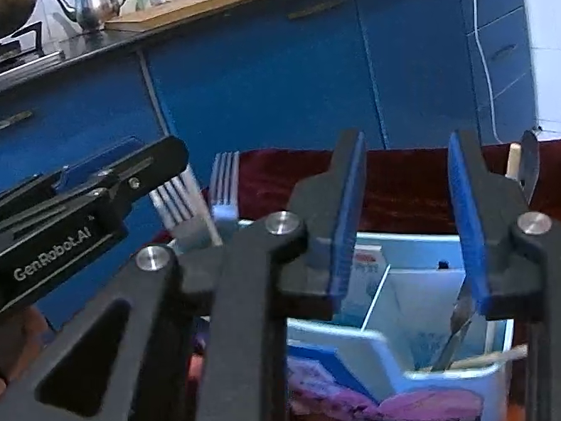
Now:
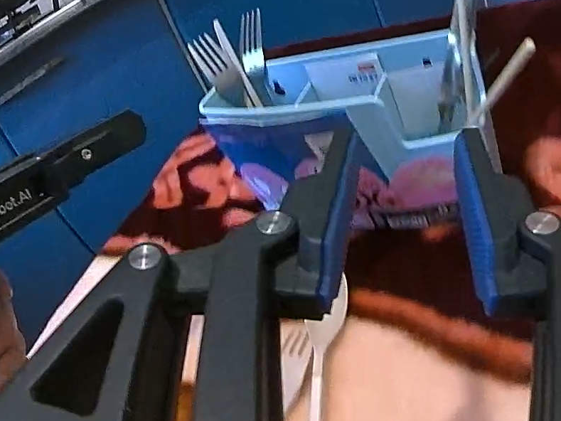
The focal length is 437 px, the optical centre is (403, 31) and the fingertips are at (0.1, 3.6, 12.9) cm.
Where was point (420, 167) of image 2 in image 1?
[419, 398]
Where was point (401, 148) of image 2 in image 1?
[399, 377]
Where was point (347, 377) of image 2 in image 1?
out of view
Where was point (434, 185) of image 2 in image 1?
[432, 409]
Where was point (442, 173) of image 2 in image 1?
[445, 401]
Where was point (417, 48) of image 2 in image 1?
[430, 248]
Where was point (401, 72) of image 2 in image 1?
[408, 271]
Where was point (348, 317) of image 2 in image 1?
out of view
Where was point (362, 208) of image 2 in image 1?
[345, 412]
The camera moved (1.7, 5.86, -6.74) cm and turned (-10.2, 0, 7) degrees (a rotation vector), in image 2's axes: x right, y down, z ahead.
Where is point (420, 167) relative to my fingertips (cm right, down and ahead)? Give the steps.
Match in image 1: (419, 398)
Lens distortion: too large to triangulate
Estimated depth: about 24.7 cm
Right of the camera: about 1.0 cm
Down from the camera: about 8.0 cm
Offset = (right, down, depth) - fingertips = (1.0, 8.0, 24.7) - (0.1, 3.6, 12.9) = (0.9, 4.4, 11.8) cm
Would the fingertips close on that exact spot? no
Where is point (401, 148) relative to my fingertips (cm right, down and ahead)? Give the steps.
Match in image 1: (399, 377)
Lens distortion: too large to triangulate
Estimated depth: about 24.1 cm
Right of the camera = (x - centre x) * depth / focal length = (401 - 403) * 24.1 / 437 = -0.1 cm
Down from the camera = (y - centre y) * depth / focal length = (148 - 31) * 24.1 / 437 = 6.5 cm
Offset = (right, down, depth) - fingertips = (-0.1, 6.5, 24.1) - (0.1, 3.6, 12.9) = (-0.2, 2.9, 11.2) cm
Would the fingertips close on that exact spot? no
